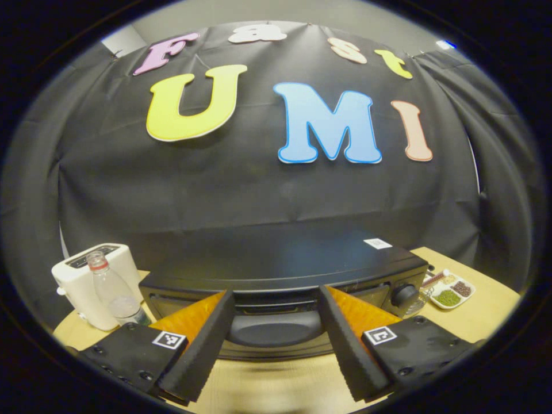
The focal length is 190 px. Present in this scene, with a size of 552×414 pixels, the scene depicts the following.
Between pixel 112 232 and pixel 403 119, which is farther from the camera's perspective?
pixel 403 119

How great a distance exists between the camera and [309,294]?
154 mm

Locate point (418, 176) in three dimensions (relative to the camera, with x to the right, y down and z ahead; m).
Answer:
(0.577, -0.141, 0.568)

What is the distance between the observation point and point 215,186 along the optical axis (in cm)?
49.3

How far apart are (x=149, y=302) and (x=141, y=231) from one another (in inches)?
16.97

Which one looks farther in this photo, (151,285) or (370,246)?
(370,246)

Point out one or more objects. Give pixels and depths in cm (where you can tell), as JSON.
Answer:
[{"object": "food tray", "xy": [448, 290]}, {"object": "curved handle", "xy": [274, 329], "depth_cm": 11.2}, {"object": "white toaster", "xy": [85, 282]}, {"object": "electric oven", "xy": [281, 270], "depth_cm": 19.0}, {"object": "wooden table", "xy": [476, 310]}, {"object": "clear bottle", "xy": [113, 287]}]

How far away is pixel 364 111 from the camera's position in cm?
52.5

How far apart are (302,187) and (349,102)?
0.403m

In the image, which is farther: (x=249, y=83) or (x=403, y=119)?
(x=403, y=119)

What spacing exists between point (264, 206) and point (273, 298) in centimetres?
37.7

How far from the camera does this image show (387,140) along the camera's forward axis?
0.542 metres

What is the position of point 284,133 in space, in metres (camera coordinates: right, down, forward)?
(0.027, -0.245, 0.503)

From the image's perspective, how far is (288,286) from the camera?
0.520 feet

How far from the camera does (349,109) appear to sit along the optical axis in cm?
51.8

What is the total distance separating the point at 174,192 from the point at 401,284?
1.874 feet

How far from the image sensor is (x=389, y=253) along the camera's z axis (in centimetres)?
20.3

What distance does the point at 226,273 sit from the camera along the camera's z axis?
7.28 inches
